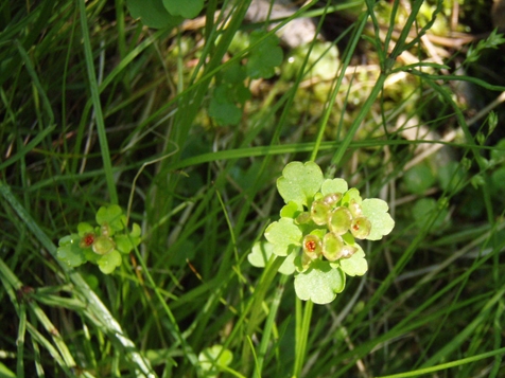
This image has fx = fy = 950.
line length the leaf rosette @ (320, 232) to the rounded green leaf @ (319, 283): 13 mm
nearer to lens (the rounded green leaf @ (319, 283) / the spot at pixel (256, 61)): the rounded green leaf @ (319, 283)
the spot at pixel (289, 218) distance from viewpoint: 223 mm
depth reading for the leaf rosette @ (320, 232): 219 mm
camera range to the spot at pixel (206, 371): 275 mm
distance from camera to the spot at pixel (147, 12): 249 mm
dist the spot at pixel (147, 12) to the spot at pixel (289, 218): 73 mm
